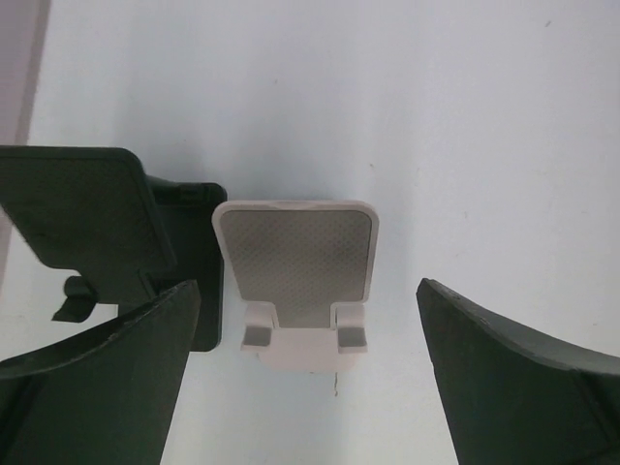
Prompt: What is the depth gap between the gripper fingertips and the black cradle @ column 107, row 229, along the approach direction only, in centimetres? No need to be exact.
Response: Approx. 3 centimetres

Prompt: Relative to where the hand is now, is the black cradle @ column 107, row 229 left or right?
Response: Left

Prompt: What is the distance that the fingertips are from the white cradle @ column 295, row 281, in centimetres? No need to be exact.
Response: Approx. 3 centimetres

